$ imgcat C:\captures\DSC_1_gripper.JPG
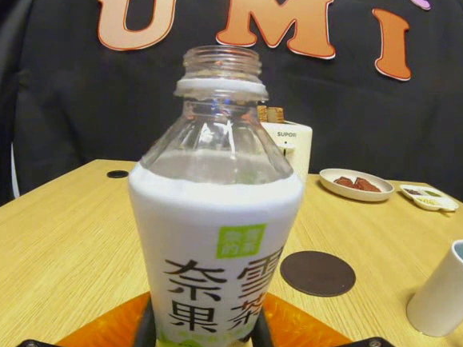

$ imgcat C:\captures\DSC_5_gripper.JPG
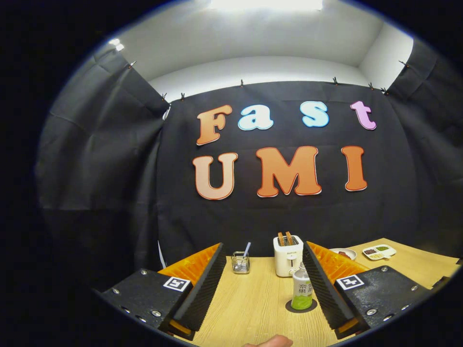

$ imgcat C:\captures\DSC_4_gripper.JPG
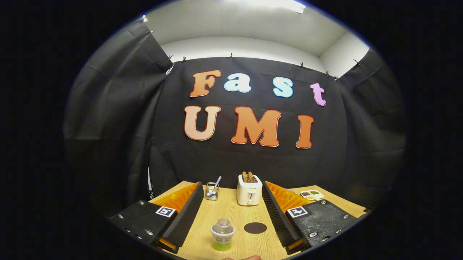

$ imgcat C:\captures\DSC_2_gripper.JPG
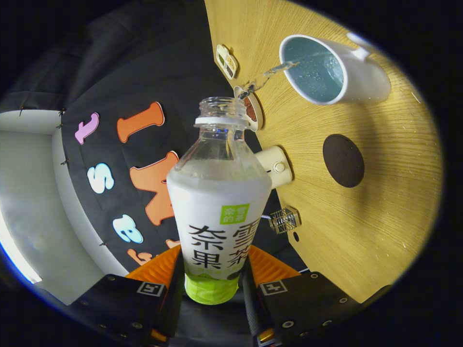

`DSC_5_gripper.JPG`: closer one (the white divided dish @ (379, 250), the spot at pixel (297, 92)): white divided dish @ (379, 250)
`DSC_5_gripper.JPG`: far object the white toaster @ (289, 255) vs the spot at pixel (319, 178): spot at pixel (319, 178)
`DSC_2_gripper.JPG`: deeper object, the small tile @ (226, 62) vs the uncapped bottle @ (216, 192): small tile
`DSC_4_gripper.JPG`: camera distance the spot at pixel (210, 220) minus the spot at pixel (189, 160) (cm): -48.9
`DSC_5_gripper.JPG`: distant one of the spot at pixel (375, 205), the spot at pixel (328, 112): spot at pixel (328, 112)
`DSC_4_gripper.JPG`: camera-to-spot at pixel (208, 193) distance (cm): 56.8
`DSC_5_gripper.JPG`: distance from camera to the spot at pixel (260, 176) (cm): 84.5
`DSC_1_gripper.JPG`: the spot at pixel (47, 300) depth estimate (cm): 17.3
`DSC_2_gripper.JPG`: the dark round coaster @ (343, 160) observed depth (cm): 21.2
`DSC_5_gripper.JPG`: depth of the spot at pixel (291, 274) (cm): 43.1
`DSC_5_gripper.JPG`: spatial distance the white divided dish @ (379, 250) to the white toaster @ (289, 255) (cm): 49.6
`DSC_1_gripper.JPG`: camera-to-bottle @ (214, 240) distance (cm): 7.1
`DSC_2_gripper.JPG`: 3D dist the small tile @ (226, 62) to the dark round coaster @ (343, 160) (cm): 48.4
